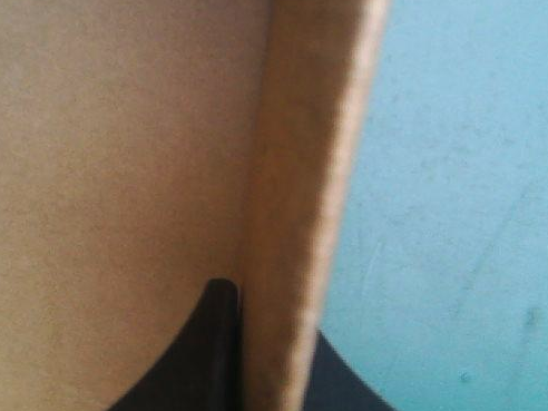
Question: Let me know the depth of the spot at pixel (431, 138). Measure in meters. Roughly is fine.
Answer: approximately 0.23 m

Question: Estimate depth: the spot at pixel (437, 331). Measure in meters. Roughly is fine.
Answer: approximately 0.24 m

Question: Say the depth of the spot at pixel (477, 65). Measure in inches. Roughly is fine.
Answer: approximately 9 in

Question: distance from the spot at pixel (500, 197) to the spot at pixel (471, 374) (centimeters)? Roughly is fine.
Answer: approximately 8 cm

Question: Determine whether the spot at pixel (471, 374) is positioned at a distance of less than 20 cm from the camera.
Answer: nope

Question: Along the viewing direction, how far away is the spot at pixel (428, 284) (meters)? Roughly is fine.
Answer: approximately 0.24 m

